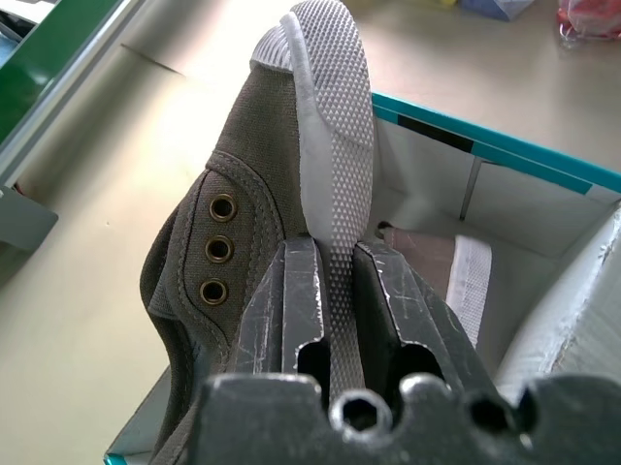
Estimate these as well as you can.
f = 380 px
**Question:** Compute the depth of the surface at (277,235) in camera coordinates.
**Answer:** 4.1 inches

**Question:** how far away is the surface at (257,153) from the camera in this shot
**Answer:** 4.2 inches

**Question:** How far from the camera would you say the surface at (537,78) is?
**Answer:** 11.7 inches

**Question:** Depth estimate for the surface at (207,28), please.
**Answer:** 16.7 inches

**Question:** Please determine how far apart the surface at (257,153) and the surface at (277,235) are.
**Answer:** 0.9 inches

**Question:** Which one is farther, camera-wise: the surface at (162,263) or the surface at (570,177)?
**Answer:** The surface at (570,177)

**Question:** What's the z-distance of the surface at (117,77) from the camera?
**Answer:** 16.5 inches

